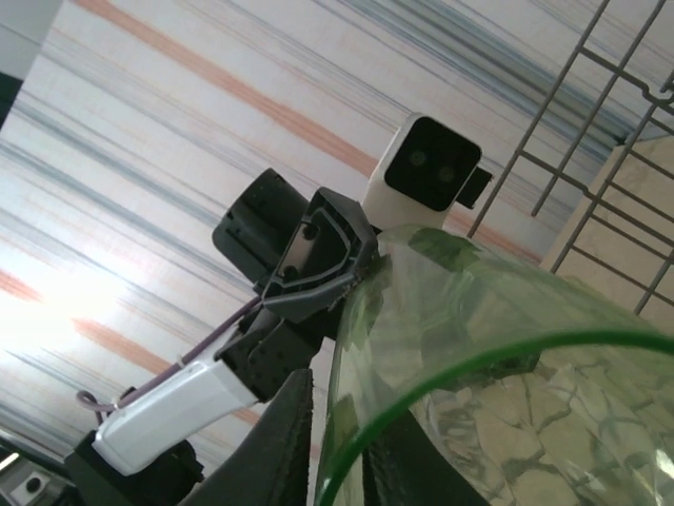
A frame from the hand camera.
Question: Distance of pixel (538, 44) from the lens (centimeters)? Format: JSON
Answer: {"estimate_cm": 61.6}

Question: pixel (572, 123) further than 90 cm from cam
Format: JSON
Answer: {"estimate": false}

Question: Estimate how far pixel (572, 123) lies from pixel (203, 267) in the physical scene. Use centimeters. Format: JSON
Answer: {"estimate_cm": 69.8}

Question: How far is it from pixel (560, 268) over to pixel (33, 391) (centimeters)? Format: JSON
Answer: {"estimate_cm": 97.8}

